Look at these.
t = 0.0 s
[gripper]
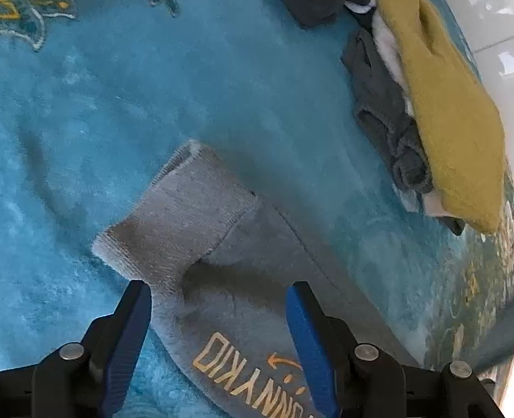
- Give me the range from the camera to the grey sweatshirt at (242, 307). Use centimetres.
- 23.1 centimeters
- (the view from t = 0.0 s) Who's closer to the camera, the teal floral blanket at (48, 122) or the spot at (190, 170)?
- the teal floral blanket at (48, 122)
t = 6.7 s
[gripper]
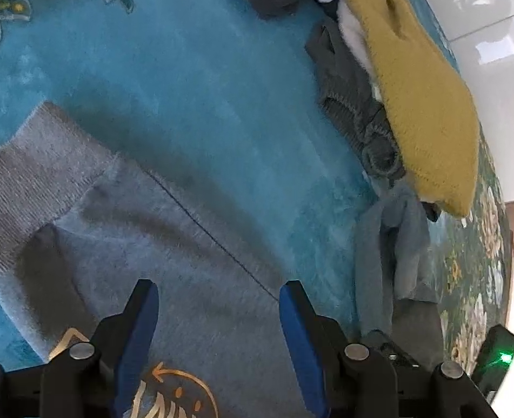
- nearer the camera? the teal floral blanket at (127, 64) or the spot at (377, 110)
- the teal floral blanket at (127, 64)
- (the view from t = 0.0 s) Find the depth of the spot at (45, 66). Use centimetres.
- 16.6 centimeters
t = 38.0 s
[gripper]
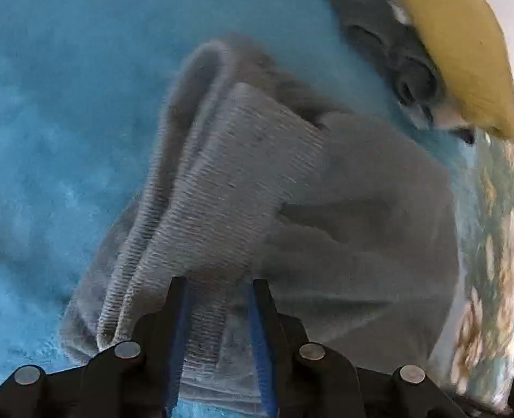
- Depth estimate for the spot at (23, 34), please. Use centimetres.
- 11.2 centimeters
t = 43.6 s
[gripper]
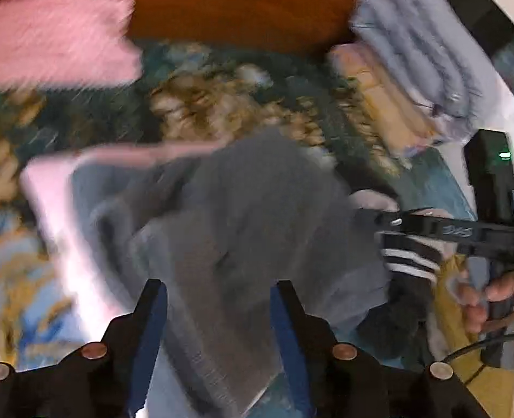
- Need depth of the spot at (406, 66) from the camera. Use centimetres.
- 74.9 centimeters
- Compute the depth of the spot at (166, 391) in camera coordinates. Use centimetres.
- 15.9 centimeters
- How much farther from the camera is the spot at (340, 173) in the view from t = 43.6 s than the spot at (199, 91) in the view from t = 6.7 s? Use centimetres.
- 29.3 centimeters
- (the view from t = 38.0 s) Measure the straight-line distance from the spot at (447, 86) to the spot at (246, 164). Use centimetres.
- 29.2 centimeters
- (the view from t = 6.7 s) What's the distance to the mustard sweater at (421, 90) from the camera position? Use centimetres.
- 33.6 centimeters
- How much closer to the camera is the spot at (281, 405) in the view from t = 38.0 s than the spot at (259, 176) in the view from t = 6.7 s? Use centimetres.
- 23.1 centimeters
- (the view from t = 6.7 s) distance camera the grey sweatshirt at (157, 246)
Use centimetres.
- 20.0 centimeters
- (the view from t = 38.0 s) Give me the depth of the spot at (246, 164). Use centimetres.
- 12.8 centimeters
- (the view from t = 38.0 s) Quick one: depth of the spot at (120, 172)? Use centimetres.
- 13.8 centimeters
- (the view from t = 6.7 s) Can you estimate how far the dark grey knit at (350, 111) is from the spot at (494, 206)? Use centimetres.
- 119.0 centimeters
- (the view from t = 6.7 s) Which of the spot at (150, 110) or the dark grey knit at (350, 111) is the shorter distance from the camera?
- the spot at (150, 110)
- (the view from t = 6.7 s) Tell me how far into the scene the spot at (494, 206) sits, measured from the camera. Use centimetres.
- 114.8 centimeters
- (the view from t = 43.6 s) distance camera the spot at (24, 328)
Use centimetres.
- 18.0 centimeters
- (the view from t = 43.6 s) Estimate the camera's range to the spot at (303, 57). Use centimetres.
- 83.3 centimeters
